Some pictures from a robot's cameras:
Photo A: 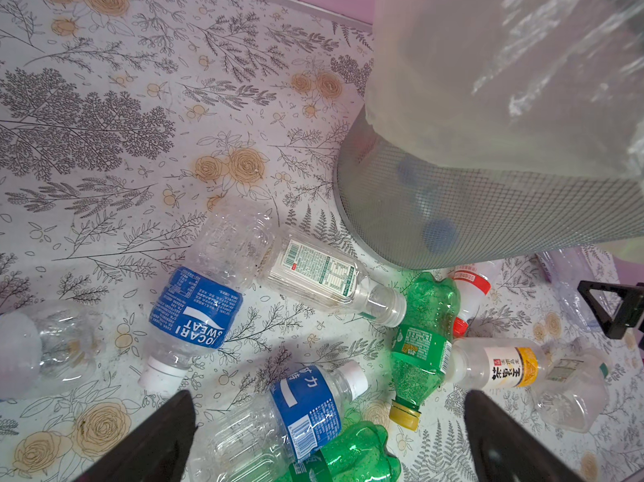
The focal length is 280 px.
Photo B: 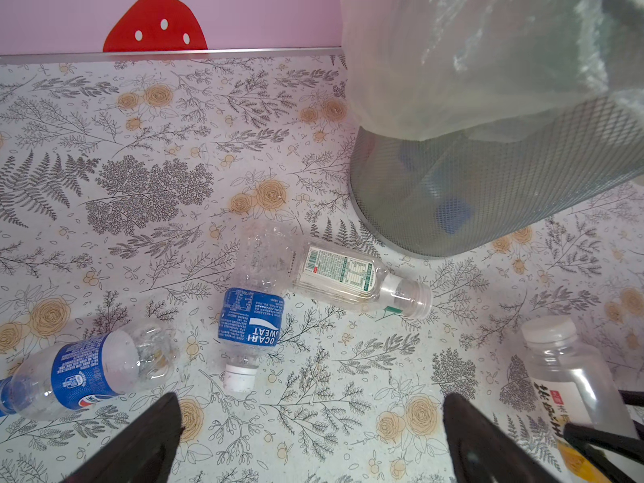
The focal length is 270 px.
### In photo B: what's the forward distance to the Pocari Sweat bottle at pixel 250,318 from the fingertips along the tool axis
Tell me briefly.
Around 14.5 centimeters forward.

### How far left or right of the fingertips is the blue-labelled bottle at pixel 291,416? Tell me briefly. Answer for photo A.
About 3.3 centimeters to the left.

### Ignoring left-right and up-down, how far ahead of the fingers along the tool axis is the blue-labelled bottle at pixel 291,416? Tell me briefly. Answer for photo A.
Approximately 8.8 centimeters.

